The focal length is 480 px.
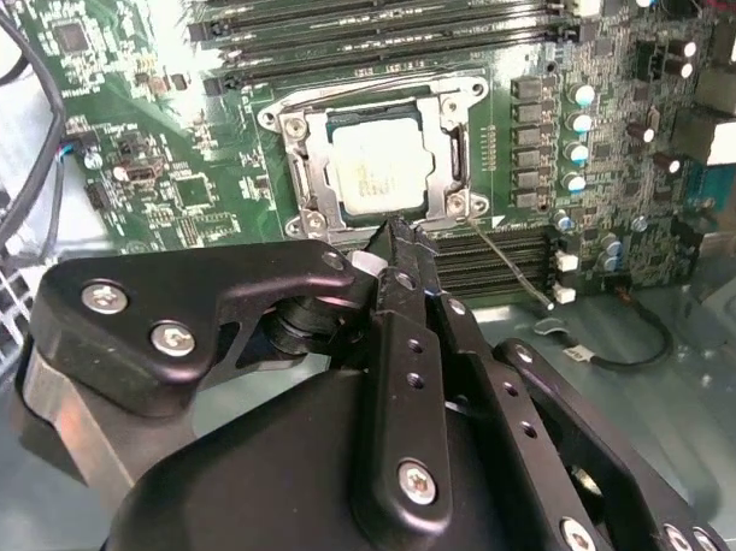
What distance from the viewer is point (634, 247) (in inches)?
9.89

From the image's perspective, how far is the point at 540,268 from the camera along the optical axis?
253 mm

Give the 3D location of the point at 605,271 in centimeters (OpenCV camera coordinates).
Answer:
(12.9, -0.2, 25.8)

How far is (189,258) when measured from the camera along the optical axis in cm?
8.7

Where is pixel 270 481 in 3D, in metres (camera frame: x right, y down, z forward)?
(-0.012, 0.026, 0.060)

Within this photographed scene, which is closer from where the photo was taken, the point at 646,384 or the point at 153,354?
the point at 153,354

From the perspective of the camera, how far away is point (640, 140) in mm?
212

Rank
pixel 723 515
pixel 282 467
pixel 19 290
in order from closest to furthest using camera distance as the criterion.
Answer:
pixel 282 467, pixel 723 515, pixel 19 290

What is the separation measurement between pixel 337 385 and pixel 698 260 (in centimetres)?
23.6

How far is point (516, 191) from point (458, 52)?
71mm

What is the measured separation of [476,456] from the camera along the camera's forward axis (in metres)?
0.082

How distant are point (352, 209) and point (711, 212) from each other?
0.575ft

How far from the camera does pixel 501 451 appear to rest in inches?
3.07

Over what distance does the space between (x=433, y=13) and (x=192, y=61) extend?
4.06 inches

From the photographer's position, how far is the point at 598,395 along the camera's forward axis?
0.214 metres

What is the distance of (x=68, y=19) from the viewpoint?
19.4 centimetres

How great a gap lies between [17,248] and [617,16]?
12.40 inches

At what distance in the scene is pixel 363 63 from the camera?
202 mm

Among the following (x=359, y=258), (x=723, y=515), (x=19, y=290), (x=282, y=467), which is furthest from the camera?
(x=19, y=290)

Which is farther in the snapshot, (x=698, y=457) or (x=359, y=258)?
(x=698, y=457)

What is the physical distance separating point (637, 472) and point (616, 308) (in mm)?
185

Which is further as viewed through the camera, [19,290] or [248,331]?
[19,290]

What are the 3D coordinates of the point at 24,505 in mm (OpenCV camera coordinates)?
(-143, 96, 197)
